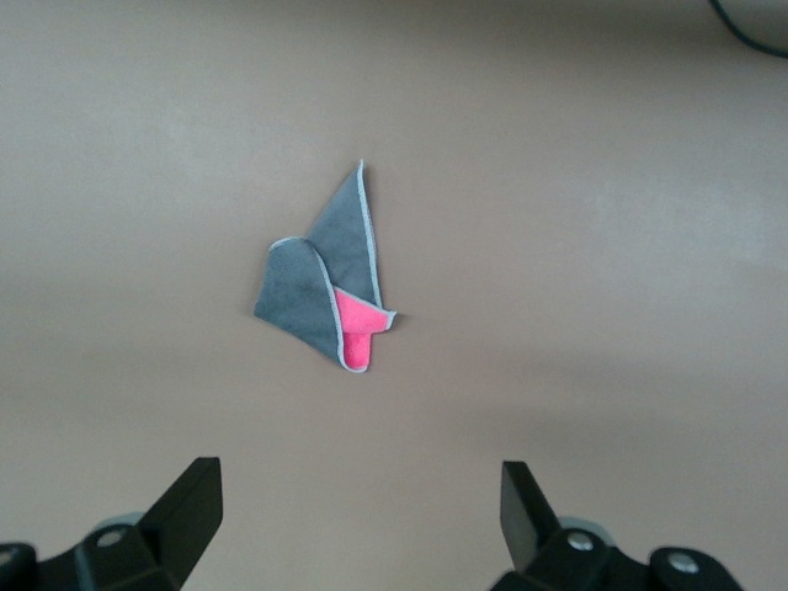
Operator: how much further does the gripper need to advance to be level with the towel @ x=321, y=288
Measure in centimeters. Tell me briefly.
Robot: About 38.2cm, forward only.
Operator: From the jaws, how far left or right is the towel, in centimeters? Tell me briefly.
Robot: Roughly 7.0cm to the left for the towel.
